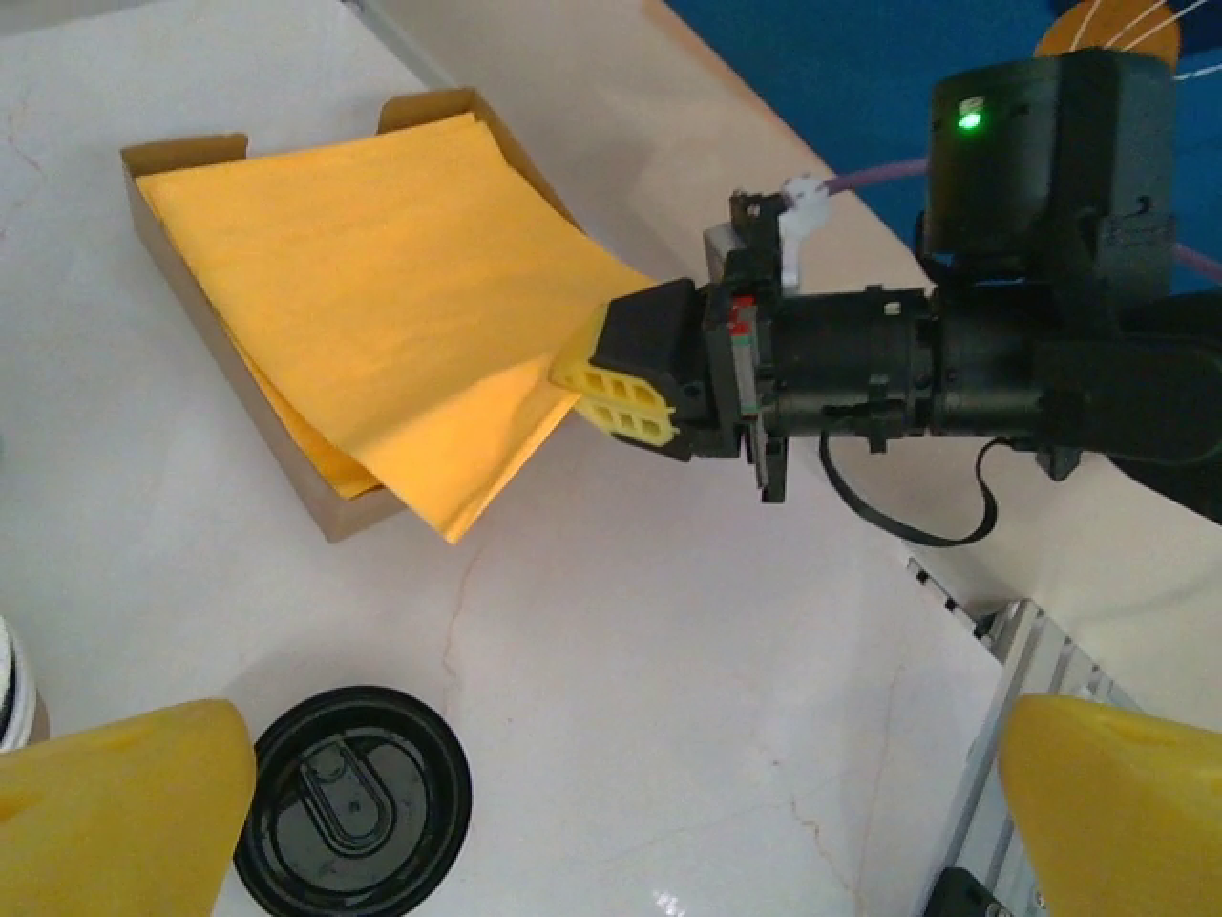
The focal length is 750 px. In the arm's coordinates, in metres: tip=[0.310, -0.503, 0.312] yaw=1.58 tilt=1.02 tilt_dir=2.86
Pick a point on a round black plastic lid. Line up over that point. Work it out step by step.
Round black plastic lid: pixel (356, 799)
Where the gripper would land: (356, 830)
Offset right in the picture ≈ -0.002 m
Offset up in the picture ≈ 0.011 m
Picture right, in the arm's axes = (cos(yaw), sin(yaw)) = (cos(1.58), sin(1.58)) = (-0.009, 1.000)
Picture up, in the arm's axes = (-sin(yaw), cos(yaw)) = (-1.000, -0.009)
Move = offset right * picture right + offset up * picture up = -0.002 * (-0.009, 1.000) + 0.011 * (-1.000, -0.009) = (-0.011, -0.002) m
New position = tip + move = (0.310, -0.503) + (-0.011, -0.002) = (0.299, -0.505) m
Distance to move = sqrt((-0.011)^2 + (-0.002)^2) = 0.011 m
Lined up to begin with (within 0.02 m)? 0.011 < 0.02, so yes
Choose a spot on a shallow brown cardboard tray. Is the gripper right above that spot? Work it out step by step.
Shallow brown cardboard tray: pixel (186, 149)
Where the gripper would land: (356, 830)
Offset right in the picture ≈ -0.134 m
Offset up in the picture ≈ 0.297 m
Picture right, in the arm's axes = (cos(yaw), sin(yaw)) = (cos(1.58), sin(1.58)) = (-0.009, 1.000)
Picture up, in the arm's axes = (-sin(yaw), cos(yaw)) = (-1.000, -0.009)
Move = offset right * picture right + offset up * picture up = -0.134 * (-0.009, 1.000) + 0.297 * (-1.000, -0.009) = (-0.296, -0.137) m
New position = tip + move = (0.310, -0.503) + (-0.296, -0.137) = (0.014, -0.640) m
Distance to move = sqrt((-0.296)^2 + (-0.137)^2) = 0.326 m
Lined up (within 0.02 m)? 0.326 >= 0.02, so no
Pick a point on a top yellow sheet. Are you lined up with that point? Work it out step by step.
Top yellow sheet: pixel (382, 287)
Where the gripper would land: (356, 830)
Offset right in the picture ≈ -0.030 m (measured in the arm's xy plane; from this camera angle, the point appears right of the landing spot)
Offset up in the picture ≈ 0.259 m
Picture right, in the arm's axes = (cos(yaw), sin(yaw)) = (cos(1.58), sin(1.58)) = (-0.009, 1.000)
Picture up, in the arm's axes = (-sin(yaw), cos(yaw)) = (-1.000, -0.009)
Move = offset right * picture right + offset up * picture up = -0.030 * (-0.009, 1.000) + 0.259 * (-1.000, -0.009) = (-0.259, -0.032) m
New position = tip + move = (0.310, -0.503) + (-0.259, -0.032) = (0.051, -0.535) m
Distance to move = sqrt((-0.259)^2 + (-0.032)^2) = 0.261 m
Lined up (within 0.02 m)? 0.261 >= 0.02, so no
